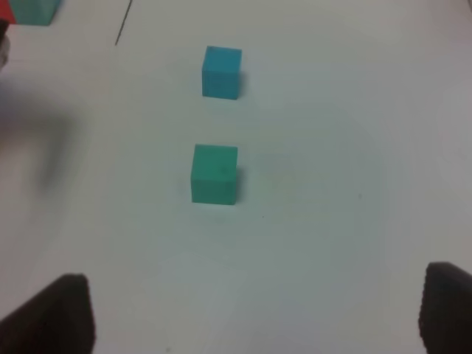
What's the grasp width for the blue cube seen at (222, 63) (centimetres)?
4.0

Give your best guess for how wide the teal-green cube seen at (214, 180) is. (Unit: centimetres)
4.0

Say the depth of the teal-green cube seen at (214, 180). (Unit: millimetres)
395

